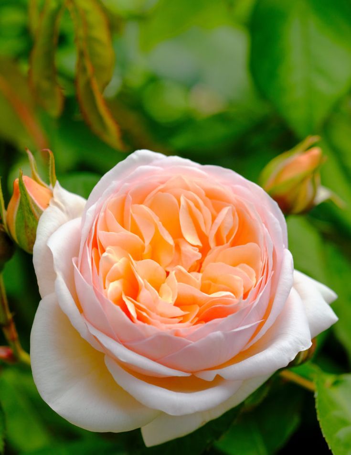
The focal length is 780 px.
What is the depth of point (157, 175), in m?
0.244
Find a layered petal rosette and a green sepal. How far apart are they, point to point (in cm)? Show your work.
Layered petal rosette: pixel (166, 298), depth ≈ 23.0 cm
Green sepal: pixel (26, 218), depth ≈ 24.7 cm
Offset across the image ≈ 5.0 cm
Depth offset = 24.7 − 23.0 = 1.7 cm
Straight-line distance = √(offset across the image² + depth offset²) = √(5.0² + 1.7²) = 5.3 cm
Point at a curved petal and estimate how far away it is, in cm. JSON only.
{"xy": [78, 376], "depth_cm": 22.6}
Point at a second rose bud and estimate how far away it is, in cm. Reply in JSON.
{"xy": [27, 206], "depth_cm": 24.5}
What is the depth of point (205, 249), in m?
0.250
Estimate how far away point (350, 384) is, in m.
0.305
